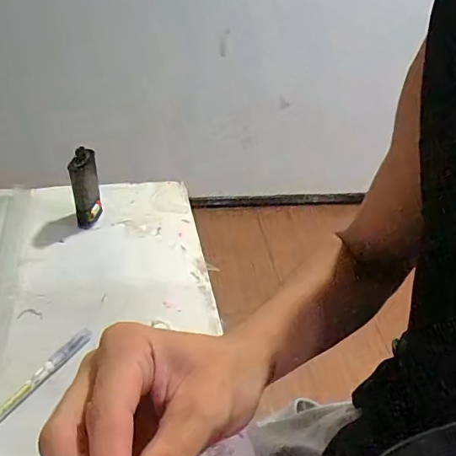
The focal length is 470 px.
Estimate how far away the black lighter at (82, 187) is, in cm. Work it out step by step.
Edge pixels: (79, 146), (90, 228)
Real span ≈ 9.5 cm
Span in the image = √((90 - 79)² + (228 - 146)²) = 83 px
Distance from the camera = focal length × real span / span in the image = 470 × 9.5 / 83 = 53.8 cm
